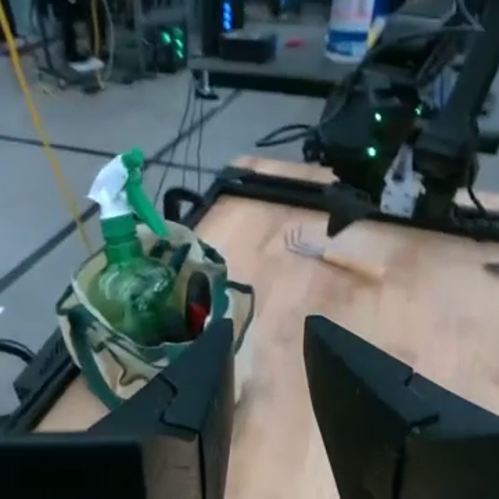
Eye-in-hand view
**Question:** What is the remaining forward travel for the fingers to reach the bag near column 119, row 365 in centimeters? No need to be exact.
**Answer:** 22 centimeters.

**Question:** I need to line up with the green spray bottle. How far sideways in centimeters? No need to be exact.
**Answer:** 9 centimeters to the left.

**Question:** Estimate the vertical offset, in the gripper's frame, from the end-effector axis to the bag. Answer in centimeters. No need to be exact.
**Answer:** 16 centimeters down.

